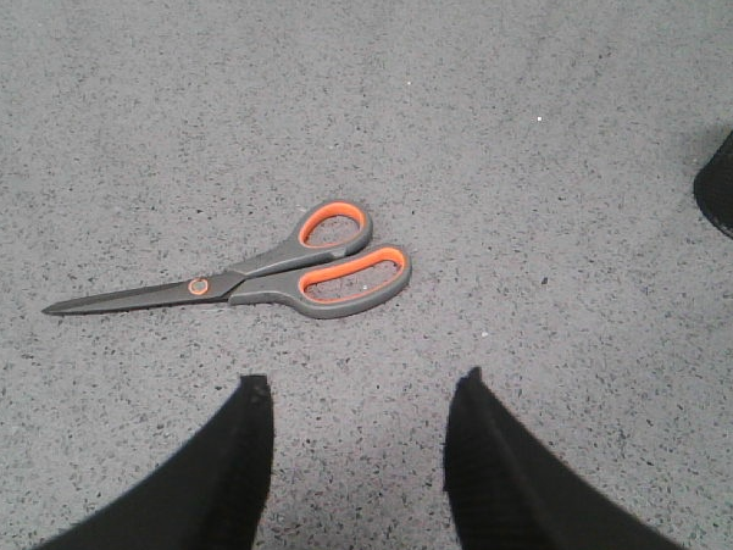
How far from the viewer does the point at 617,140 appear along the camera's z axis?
0.432 metres

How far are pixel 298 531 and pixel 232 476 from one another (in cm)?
21.5

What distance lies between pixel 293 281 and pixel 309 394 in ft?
0.208

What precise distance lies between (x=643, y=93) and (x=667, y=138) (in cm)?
4.9

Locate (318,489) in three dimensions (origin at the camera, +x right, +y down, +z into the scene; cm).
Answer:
(-2.2, 10.0, 28.7)

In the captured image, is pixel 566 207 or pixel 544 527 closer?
pixel 544 527

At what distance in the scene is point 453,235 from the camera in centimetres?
37.4

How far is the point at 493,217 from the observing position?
0.384m

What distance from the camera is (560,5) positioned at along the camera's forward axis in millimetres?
524

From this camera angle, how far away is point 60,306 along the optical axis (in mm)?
323

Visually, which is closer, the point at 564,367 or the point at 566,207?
the point at 564,367

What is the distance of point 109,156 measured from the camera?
0.388 metres

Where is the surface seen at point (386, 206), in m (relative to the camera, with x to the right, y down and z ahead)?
(0.013, -0.044, 0.383)

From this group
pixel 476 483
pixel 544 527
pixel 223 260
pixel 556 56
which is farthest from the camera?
pixel 556 56

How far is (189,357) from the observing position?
31.8cm

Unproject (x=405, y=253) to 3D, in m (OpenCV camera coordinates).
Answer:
(0.023, -0.013, 0.352)

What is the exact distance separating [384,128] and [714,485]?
286 millimetres

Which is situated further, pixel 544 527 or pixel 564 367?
pixel 564 367

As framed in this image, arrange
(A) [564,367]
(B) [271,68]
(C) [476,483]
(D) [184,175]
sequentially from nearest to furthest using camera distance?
(C) [476,483]
(A) [564,367]
(D) [184,175]
(B) [271,68]

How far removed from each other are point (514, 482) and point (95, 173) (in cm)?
36.6

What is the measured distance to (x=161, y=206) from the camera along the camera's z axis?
370 mm

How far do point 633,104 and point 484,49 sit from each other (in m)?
0.122

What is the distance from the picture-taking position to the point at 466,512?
0.337 ft
